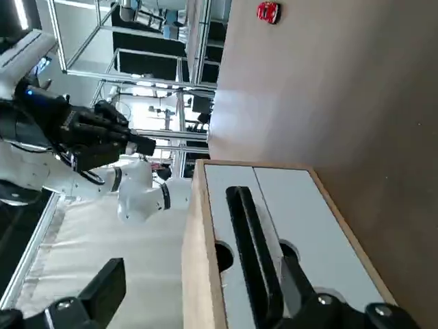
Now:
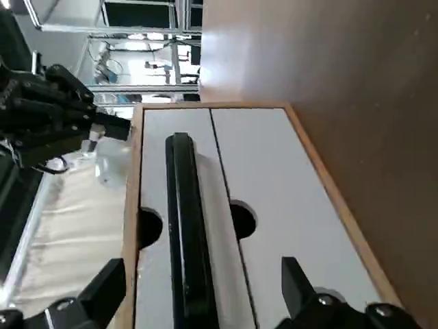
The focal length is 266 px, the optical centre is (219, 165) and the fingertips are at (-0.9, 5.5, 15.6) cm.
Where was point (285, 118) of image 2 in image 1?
[310, 179]
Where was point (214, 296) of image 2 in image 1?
[282, 299]
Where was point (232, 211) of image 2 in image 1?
[280, 246]
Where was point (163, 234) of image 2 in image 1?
[235, 261]
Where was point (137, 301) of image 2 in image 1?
[226, 308]
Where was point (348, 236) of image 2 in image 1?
[361, 264]
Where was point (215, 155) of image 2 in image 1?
[263, 204]
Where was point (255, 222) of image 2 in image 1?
[297, 255]
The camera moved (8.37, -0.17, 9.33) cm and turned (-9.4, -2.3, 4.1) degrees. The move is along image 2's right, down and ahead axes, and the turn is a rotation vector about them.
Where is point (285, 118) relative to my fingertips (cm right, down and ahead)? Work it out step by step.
In image 1: (310, 179)
Lens distortion: small
Without the rotation = (310, 179) rotated by (9.4, 2.3, -4.1) degrees = (322, 128)
Disparity in x = 322 - 285 = 37 px
Pixels from centre = 322 - 219 = 103 px
Depth = (focal length * move right - pixels from centre * move ahead) / disparity = (266 * 8.37 - 103 * 9.33) / 37 = (2226.42 - 960.99) / 37 = 1265.43 / 37 = 34.2 cm
Right of the camera = (x - centre x) * depth / focal length = (285 - 219) * 34.2 / 266 = 8.5 cm
Down from the camera = (y - centre y) * depth / focal length = (118 - 165) * 34.2 / 266 = -6.0 cm
Offset = (right, down, depth) - fingertips = (8.5, -6.0, 34.2) - (-0.9, 5.5, 15.6) = (9.4, -11.5, 18.6) cm
Would the fingertips close on that exact spot? no
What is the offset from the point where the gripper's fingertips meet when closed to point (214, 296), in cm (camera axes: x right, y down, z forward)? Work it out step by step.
In image 1: (282, 299)
Lens distortion: small
Without the rotation = (282, 299) rotated by (9.4, 2.3, -4.1) degrees = (296, 244)
Disparity in x = 296 - 214 = 82 px
Pixels from centre = 296 - 219 = 77 px
Depth = (focal length * move right - pixels from centre * move ahead) / disparity = (266 * 8.37 - 77 * 9.33) / 82 = (2226.42 - 718.41) / 82 = 1508.01 / 82 = 18.4 cm
Right of the camera = (x - centre x) * depth / focal length = (214 - 219) * 18.4 / 266 = -0.3 cm
Down from the camera = (y - centre y) * depth / focal length = (296 - 165) * 18.4 / 266 = 9.1 cm
Offset = (right, down, depth) - fingertips = (-0.3, 9.1, 18.4) - (-0.9, 5.5, 15.6) = (0.6, 3.6, 2.8) cm
Would the fingertips close on that exact spot? no
